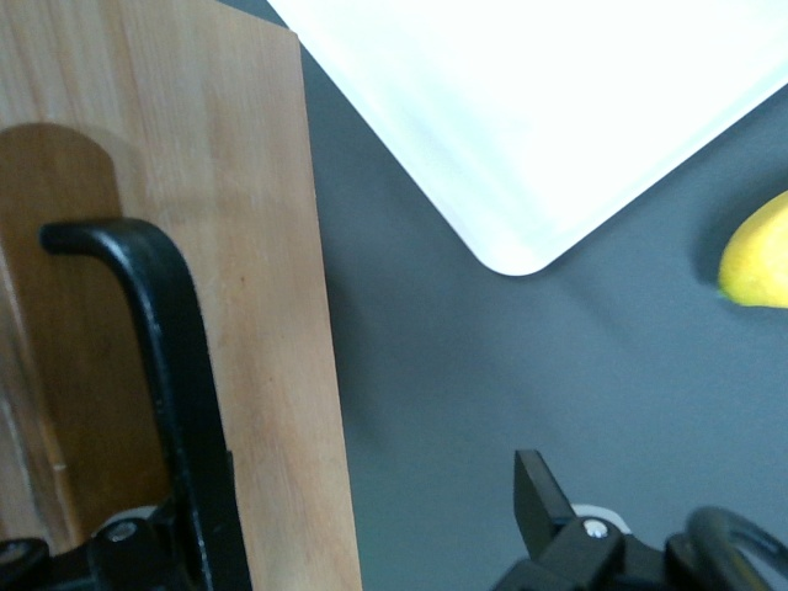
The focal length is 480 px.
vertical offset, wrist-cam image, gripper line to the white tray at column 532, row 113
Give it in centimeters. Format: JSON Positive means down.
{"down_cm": -15.0}
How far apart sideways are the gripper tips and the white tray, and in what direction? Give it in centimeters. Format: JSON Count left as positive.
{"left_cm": -9.4}
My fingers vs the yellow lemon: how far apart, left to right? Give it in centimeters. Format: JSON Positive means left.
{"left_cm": -19.1}
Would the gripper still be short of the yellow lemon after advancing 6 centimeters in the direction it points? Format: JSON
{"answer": true}
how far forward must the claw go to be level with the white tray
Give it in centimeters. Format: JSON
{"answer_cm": 16.8}
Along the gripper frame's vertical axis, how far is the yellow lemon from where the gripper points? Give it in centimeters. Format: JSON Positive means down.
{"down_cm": -5.7}
